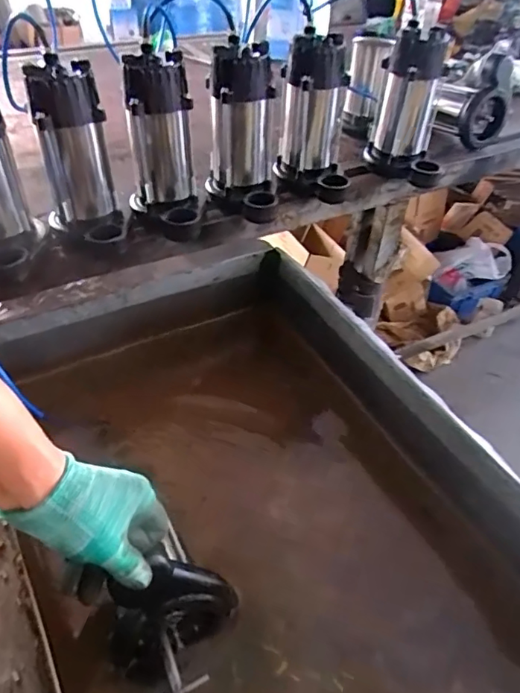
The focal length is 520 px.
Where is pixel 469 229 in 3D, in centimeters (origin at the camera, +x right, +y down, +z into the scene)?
(73.1, -40.9, 183.0)

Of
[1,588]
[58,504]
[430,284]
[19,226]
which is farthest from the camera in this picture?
[430,284]

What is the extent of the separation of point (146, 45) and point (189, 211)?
0.226m

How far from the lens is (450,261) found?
1773 mm

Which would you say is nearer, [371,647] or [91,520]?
[91,520]

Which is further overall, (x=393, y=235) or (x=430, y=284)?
(x=430, y=284)

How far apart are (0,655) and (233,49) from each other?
2.496ft

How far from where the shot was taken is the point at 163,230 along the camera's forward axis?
818 mm

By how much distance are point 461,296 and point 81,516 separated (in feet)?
5.208

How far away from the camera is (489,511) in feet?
1.732

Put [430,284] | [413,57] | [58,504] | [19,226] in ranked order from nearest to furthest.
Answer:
[58,504] < [19,226] < [413,57] < [430,284]

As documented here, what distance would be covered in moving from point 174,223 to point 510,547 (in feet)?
2.000

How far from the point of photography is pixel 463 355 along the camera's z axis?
1.692 m

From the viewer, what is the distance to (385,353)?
24.79 inches

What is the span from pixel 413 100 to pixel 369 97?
152 mm

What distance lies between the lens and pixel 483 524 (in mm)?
537

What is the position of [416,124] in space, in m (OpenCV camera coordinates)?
(0.279, -0.397, 0.938)

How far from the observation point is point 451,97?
1.041 m

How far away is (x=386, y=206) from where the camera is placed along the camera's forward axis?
102.9 centimetres

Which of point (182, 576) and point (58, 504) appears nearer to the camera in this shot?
point (58, 504)

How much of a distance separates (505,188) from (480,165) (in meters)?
0.769

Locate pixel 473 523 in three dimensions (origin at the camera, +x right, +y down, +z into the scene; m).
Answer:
(0.224, 0.186, 0.550)

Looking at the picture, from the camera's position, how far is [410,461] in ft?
2.101
